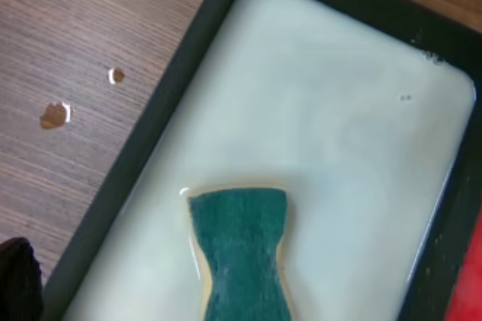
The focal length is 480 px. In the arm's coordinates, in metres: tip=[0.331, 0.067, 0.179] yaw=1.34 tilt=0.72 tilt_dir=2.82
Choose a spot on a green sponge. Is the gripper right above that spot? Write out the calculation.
Green sponge: at (238, 216)
Going straight down, the gripper lands at: (249, 239)
Gap right in the image ≈ -0.006 m
Gap up in the image ≈ 0.011 m
Image right, in the arm's axes = (cos(yaw), sin(yaw)) = (cos(1.34), sin(1.34)) = (0.229, 0.973)
Image up, in the arm's axes = (-sin(yaw), cos(yaw)) = (-0.973, 0.229)
Move = gap right * image right + gap up * image up = -0.006 * (0.229, 0.973) + 0.011 * (-0.973, 0.229) = (-0.012, -0.003) m
Target = tip + move = (0.331, 0.067) + (-0.012, -0.003) = (0.319, 0.064) m
Distance to move = sqrt((-0.012)^2 + (-0.003)^2) = 0.012 m
Lined up (within 0.02 m)? 0.012 < 0.02, so yes
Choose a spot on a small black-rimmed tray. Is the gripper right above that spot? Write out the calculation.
Small black-rimmed tray: at (336, 97)
Going straight down, the gripper lands at: (249, 239)
Gap right in the image ≈ 0.054 m
Gap up in the image ≈ 0.087 m
Image right, in the arm's axes = (cos(yaw), sin(yaw)) = (cos(1.34), sin(1.34)) = (0.229, 0.973)
Image up, in the arm's axes = (-sin(yaw), cos(yaw)) = (-0.973, 0.229)
Move = gap right * image right + gap up * image up = 0.054 * (0.229, 0.973) + 0.087 * (-0.973, 0.229) = (-0.072, 0.072) m
Target = tip + move = (0.331, 0.067) + (-0.072, 0.072) = (0.259, 0.139) m
Distance to move = sqrt((-0.072)^2 + 0.072^2) = 0.102 m
Lined up (within 0.02 m)? 0.102 >= 0.02, so no
